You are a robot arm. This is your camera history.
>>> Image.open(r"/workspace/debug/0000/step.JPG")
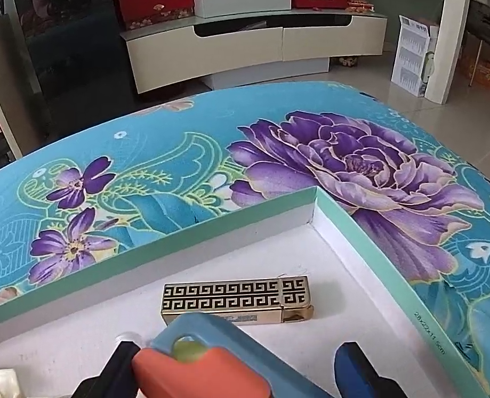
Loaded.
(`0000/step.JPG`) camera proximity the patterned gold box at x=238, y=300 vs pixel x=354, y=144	the patterned gold box at x=238, y=300
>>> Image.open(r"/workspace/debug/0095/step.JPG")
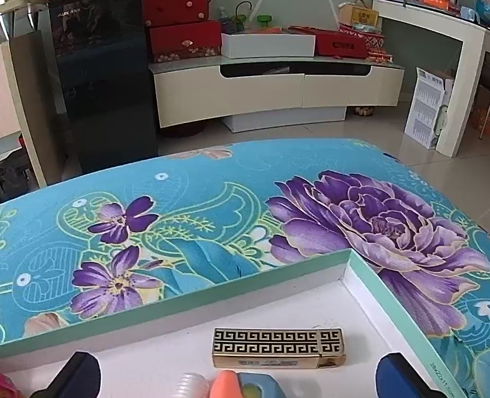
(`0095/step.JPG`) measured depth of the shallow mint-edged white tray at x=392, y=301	19 centimetres
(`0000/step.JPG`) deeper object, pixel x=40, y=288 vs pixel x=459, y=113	pixel x=459, y=113
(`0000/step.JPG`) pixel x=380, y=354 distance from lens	15 centimetres
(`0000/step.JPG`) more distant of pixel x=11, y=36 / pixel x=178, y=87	pixel x=178, y=87
